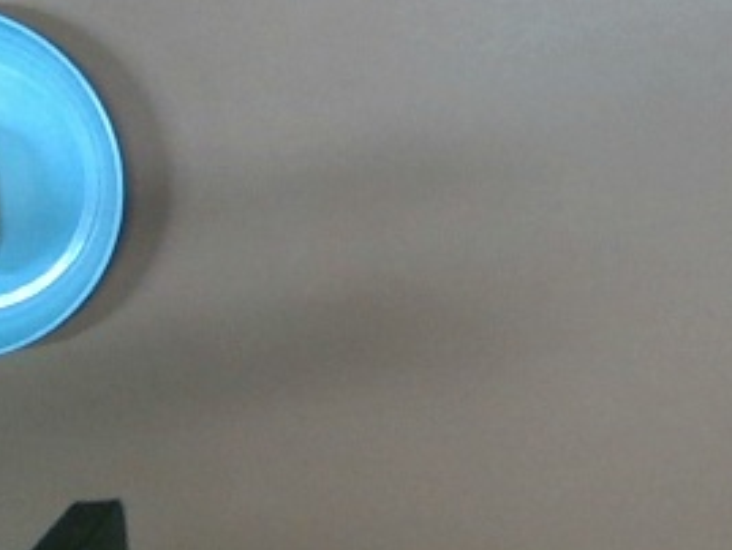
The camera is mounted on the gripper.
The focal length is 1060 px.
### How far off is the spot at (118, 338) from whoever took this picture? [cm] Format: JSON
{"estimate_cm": 64.3}

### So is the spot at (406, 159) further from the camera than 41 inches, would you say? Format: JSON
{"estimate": false}

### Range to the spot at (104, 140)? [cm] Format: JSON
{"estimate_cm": 59.7}

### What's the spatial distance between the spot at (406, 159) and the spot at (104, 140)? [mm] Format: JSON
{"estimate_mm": 166}

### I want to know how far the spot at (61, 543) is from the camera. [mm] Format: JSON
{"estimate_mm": 147}

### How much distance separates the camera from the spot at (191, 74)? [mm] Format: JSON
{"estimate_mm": 602}

